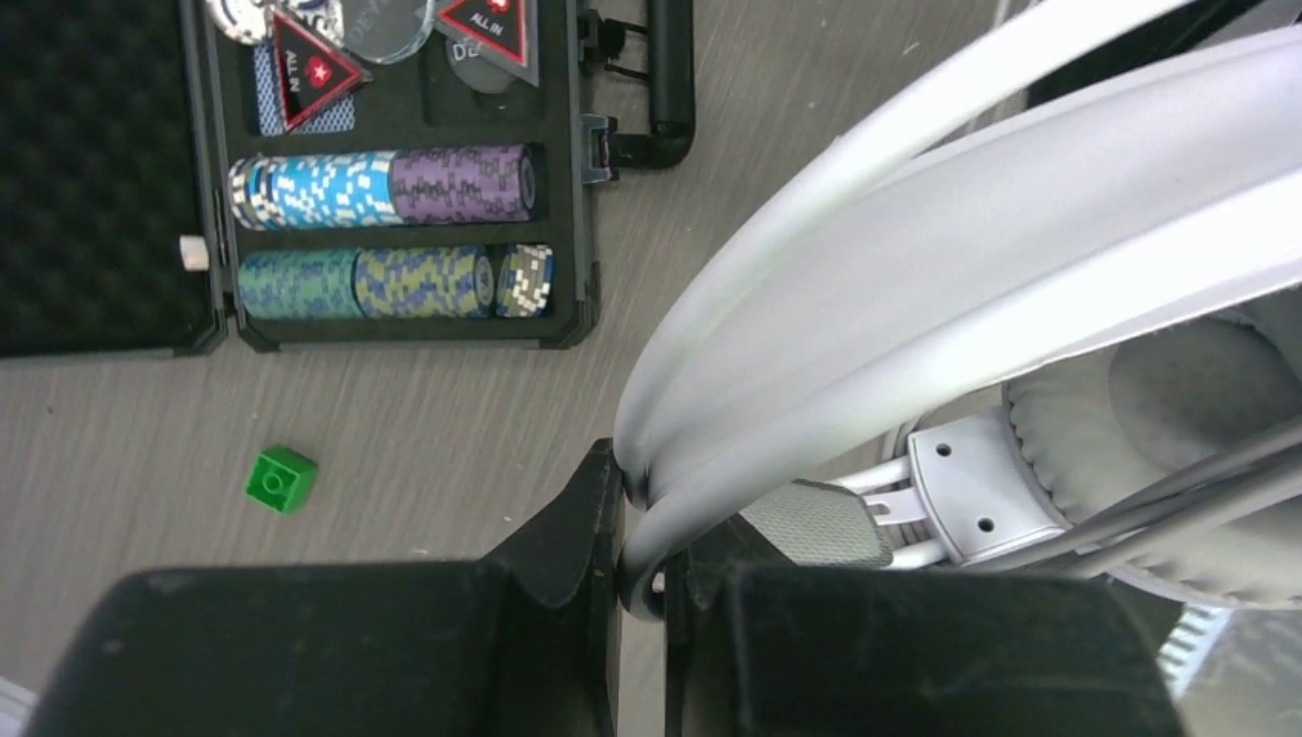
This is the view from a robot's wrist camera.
Should a gripper that must stay clear of the headband avoid moving left from the small green block at (x=283, y=478), as seen by the camera?
Answer: No.
If the small green block at (x=283, y=478) gets picked up only if it is not farther from the camera than the headband, does the small green block at (x=283, y=478) get picked up?
Answer: No.
Would choosing the small green block at (x=283, y=478) be an error if the request was for whichever of the small green block at (x=283, y=478) and the headband is further left in the image?
Answer: No.
When rendering a z-buffer whose values increase with distance from the camera, which has the larger value, the headband or the small green block at (x=283, y=478)?
Answer: The small green block.
